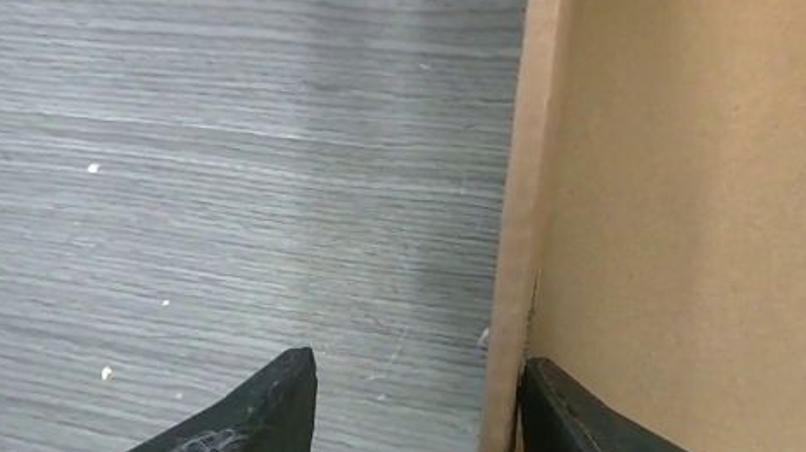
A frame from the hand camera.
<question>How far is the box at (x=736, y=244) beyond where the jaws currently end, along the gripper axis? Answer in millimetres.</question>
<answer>34 millimetres from the fingertips.</answer>
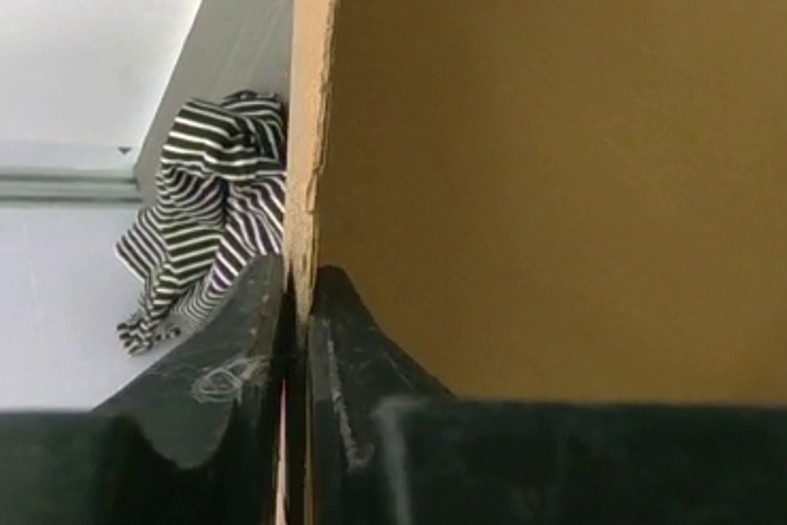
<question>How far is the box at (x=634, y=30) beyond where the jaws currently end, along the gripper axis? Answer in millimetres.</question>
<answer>105 millimetres from the fingertips.</answer>
